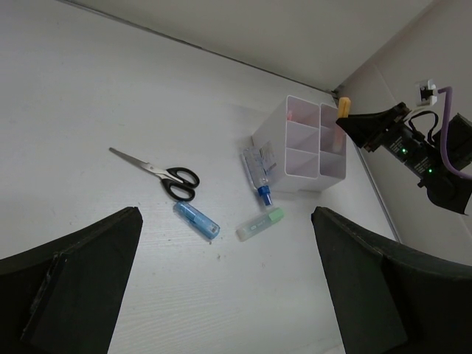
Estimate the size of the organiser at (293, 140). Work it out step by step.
True span: about 18.7 cm
Opposite edges: (299, 98), (299, 189)
Apparent span = 189 - 98 = 91 px
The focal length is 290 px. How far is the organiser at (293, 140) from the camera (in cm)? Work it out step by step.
Depth = focal length * true span / apparent span = 290 * 18.7 / 91 = 59.6 cm
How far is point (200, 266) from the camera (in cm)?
44.8
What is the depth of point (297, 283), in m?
0.534
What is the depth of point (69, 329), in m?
0.088
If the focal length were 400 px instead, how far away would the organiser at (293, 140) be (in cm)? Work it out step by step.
Depth = focal length * true span / apparent span = 400 * 18.7 / 91 = 82.2 cm
